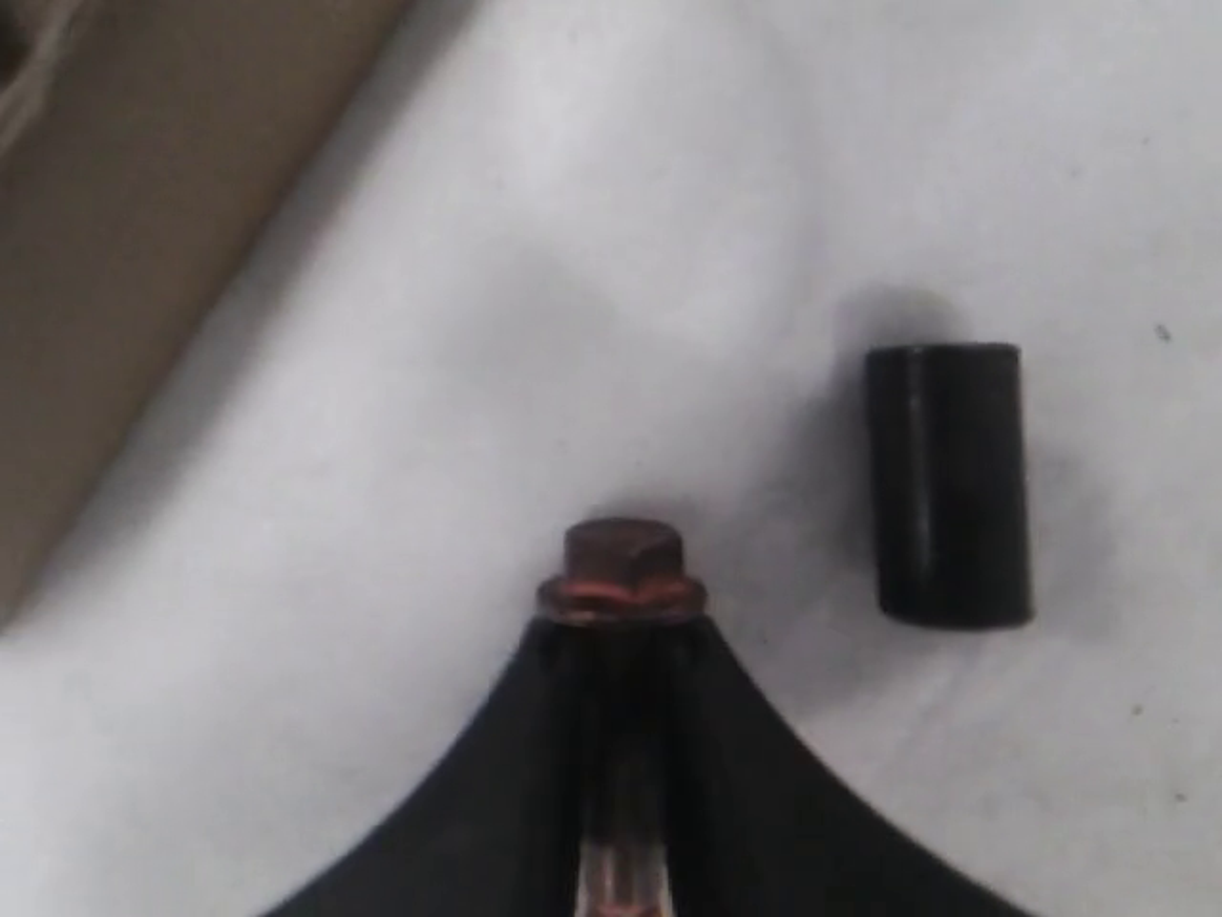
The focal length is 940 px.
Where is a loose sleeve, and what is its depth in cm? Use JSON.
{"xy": [948, 482], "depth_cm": 11.9}
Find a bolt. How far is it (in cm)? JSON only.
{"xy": [623, 570], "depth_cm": 10.8}
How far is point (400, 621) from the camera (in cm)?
13.7
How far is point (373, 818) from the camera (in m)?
0.139
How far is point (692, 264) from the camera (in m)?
0.133
